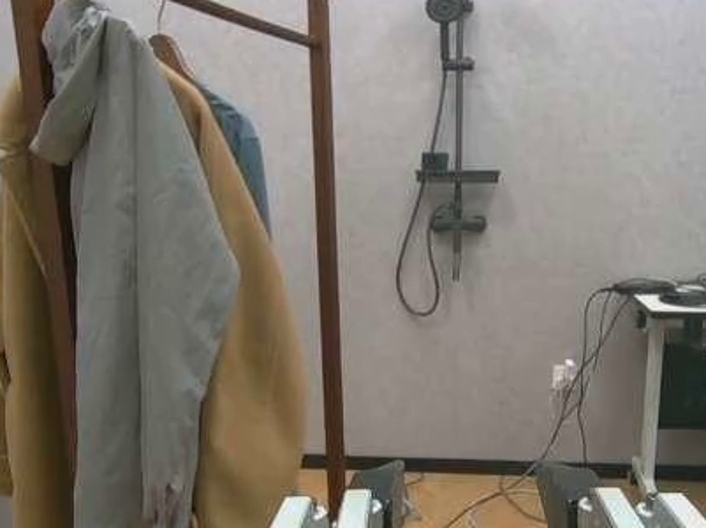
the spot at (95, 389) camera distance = 0.87 m
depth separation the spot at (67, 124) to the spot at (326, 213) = 0.75 m
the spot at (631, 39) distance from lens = 2.25 m
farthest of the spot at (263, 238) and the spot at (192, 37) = the spot at (192, 37)
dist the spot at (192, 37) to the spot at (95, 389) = 1.93 m
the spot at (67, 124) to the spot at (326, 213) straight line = 0.81 m
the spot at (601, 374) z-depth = 2.38 m
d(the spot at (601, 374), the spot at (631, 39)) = 1.14 m
